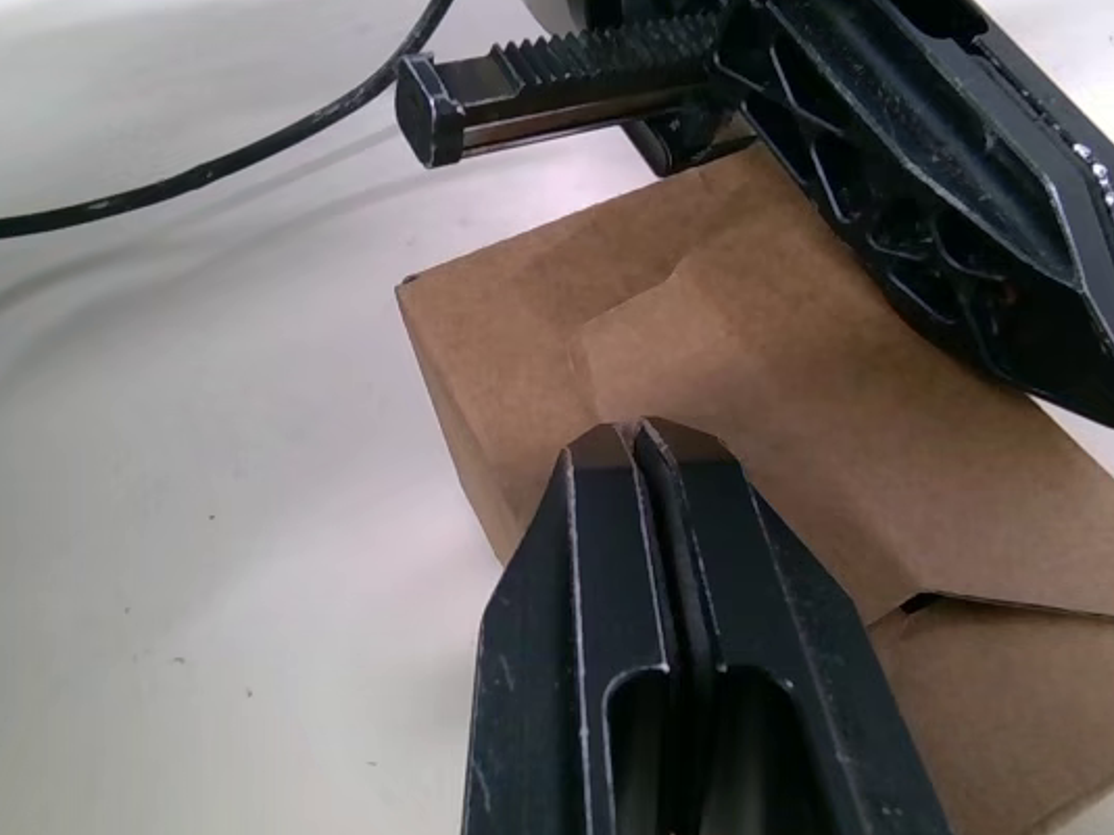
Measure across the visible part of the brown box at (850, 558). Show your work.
Real size ~ 10.3 cm
Edge pixels: (509, 240), (1103, 793)
Apparent size = sqrt((1103 - 509)**2 + (793 - 240)**2) = 812 px
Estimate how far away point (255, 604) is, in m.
0.177
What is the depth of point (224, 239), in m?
0.239
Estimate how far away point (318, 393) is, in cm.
20.7
